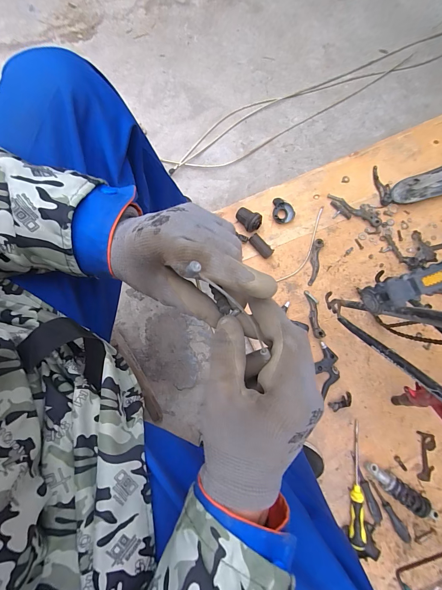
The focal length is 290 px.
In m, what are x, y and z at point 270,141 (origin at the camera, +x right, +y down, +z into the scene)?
(0.144, -0.447, 0.835)

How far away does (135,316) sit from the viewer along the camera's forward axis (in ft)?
2.41

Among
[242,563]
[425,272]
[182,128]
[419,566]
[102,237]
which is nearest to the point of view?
[242,563]

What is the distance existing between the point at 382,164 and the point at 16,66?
2.798 ft

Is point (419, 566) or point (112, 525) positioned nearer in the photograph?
point (112, 525)

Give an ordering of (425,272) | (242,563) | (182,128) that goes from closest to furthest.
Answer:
(242,563) → (425,272) → (182,128)

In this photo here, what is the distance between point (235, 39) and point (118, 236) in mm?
1000

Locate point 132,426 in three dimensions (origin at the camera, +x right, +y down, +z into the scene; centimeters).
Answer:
(-9.7, 14.4, 31.2)

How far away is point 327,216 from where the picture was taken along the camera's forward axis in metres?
0.77

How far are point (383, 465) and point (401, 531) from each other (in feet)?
0.41

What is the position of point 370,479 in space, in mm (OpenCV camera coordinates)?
(341, 420, 651)

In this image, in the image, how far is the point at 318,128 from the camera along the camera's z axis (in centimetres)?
85.3

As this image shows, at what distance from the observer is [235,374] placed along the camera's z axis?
0.21m

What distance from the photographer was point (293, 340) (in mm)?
194

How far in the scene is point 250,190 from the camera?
2.694 ft

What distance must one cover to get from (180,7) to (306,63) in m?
0.44

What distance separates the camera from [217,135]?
83.2cm

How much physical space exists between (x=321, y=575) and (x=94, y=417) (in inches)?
9.93

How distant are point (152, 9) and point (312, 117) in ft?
2.03

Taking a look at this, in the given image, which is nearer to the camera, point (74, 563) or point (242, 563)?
point (242, 563)

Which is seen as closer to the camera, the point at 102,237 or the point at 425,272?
the point at 102,237

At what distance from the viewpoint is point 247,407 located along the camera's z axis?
194 mm

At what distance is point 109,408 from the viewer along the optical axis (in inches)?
11.41
